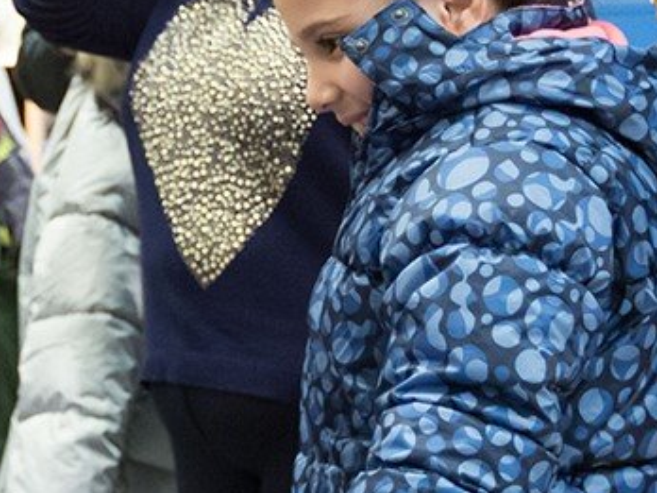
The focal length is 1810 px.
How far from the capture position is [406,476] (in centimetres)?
116

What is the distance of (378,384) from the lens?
50.1 inches

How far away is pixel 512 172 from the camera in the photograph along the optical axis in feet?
4.11

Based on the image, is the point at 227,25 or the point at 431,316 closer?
the point at 431,316

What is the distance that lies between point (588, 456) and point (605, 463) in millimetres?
24

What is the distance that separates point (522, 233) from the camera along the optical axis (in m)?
1.22

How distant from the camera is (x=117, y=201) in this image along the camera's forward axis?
7.38 feet

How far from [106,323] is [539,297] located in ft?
3.61

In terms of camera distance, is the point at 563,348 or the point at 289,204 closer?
the point at 563,348

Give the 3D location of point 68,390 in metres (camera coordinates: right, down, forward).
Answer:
(-0.32, 0.18, 2.23)

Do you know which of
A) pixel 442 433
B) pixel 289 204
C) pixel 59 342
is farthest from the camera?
pixel 59 342

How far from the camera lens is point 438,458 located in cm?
116

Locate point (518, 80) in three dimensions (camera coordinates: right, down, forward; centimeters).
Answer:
(13, -12, 133)

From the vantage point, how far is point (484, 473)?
1.16 meters

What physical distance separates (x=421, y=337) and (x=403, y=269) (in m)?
0.06

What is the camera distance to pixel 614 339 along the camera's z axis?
4.26ft

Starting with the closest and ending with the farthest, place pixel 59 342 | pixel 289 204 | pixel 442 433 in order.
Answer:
pixel 442 433 → pixel 289 204 → pixel 59 342

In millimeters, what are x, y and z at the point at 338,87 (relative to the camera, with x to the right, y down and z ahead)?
(7, -125, 1440)

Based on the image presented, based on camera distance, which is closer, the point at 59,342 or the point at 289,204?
the point at 289,204

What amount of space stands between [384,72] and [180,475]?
2.32 ft

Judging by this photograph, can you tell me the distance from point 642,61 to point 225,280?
563 mm

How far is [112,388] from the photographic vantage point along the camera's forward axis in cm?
222

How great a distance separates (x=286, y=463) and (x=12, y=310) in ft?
4.51
